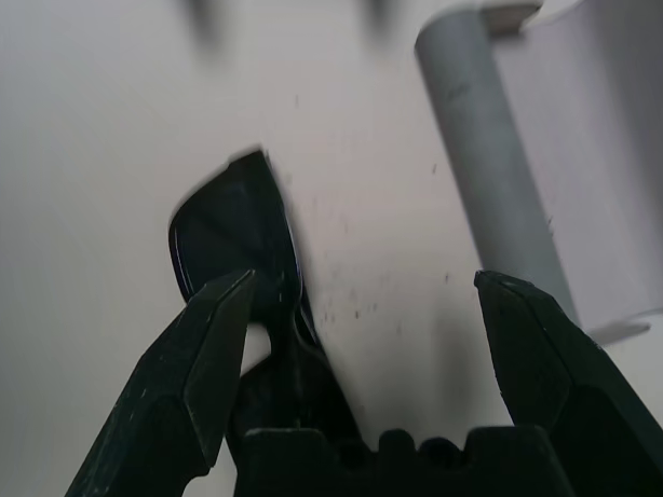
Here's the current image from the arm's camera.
How far back from the lens is the spot at pixel (122, 440)? Roughly is fine. Say it as you would aloud.
Sixty-six millimetres.
Could you estimate how far the spot at pixel (621, 351) is from the camera? Roughly is fine. Say it as you would aloud.
Two hundred four millimetres.
From the camera's point of view, which is nearer: the spot at pixel (168, 492) or the spot at pixel (29, 288)?
The spot at pixel (168, 492).
What is the depth value of the spot at pixel (613, 222)? Roughly is fine. Say it as you would aloud.
Two hundred nine millimetres.
How far does the camera sit from the spot at pixel (451, 337)? Roughly is fine. Say it as you would aloud.
One hundred ninety-five millimetres.
I want to know how far the spot at pixel (322, 138) is from the camera. Roughly is fine. Say it as you would aloud.
One hundred ninety-five millimetres.
